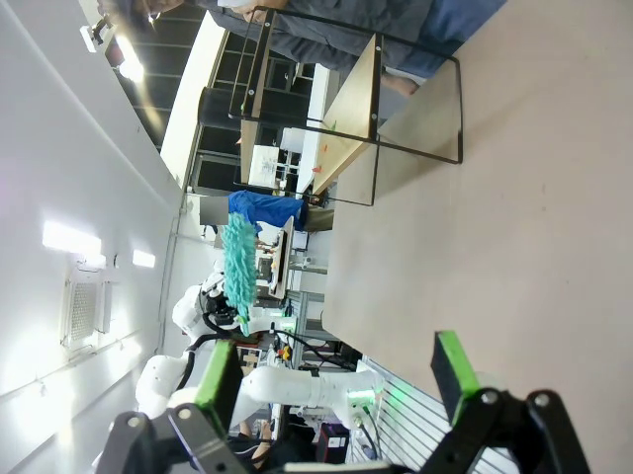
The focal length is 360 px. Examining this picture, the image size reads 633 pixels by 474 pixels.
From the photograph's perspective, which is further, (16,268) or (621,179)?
(16,268)

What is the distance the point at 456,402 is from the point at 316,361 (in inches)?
105.36

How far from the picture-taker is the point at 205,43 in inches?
213.82

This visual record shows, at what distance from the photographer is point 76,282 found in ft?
8.347

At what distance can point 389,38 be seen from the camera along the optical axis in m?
0.514

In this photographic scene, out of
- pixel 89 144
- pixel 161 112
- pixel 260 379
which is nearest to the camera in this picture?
pixel 260 379

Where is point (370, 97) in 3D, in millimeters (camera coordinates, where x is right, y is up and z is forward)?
(79, 220, 498)

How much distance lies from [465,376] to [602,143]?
0.311 m

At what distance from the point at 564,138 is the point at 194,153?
5.851 metres

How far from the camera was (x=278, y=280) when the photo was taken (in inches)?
96.98

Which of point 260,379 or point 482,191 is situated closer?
point 482,191

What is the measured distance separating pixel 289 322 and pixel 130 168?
2.517 metres

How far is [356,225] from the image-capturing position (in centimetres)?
101.8

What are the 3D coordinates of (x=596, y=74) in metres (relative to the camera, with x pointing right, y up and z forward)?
(0.289, 0.176, 0.255)

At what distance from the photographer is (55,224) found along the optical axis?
215.4 cm

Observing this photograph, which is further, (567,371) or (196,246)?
(196,246)

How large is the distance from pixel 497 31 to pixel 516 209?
11.30 inches

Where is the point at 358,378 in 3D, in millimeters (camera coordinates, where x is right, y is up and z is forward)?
(127, -415, 1042)

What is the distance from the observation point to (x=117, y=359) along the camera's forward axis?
345.1 centimetres

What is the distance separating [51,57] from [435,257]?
2.539 m

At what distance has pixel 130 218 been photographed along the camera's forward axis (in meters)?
3.666

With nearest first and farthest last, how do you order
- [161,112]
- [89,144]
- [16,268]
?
[16,268]
[89,144]
[161,112]

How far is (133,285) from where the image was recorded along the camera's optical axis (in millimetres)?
3942
